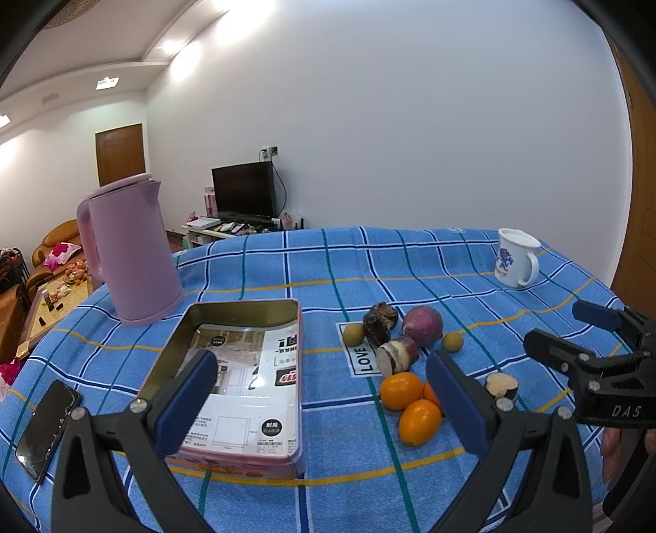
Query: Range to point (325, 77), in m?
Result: 1.264 meters
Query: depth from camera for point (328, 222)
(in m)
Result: 1.745 meters
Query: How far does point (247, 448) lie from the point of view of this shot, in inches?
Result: 6.9 inches
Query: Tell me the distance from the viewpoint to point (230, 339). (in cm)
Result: 30.6 centimeters
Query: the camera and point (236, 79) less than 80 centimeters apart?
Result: No
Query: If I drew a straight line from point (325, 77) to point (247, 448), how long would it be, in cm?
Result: 185.6 centimeters
